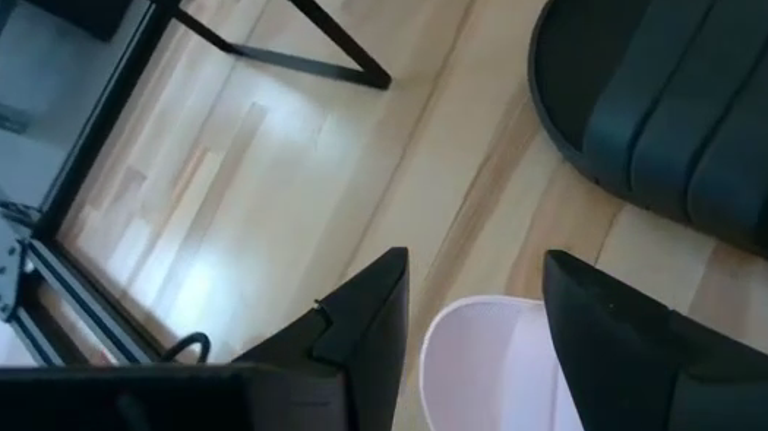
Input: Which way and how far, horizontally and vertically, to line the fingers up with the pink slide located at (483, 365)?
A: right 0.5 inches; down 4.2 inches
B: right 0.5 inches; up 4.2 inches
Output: A
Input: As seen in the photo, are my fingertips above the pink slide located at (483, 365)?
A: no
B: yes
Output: B
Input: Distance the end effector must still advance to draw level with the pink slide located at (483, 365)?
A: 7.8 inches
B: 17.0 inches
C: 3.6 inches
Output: C
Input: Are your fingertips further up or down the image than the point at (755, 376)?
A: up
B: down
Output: A
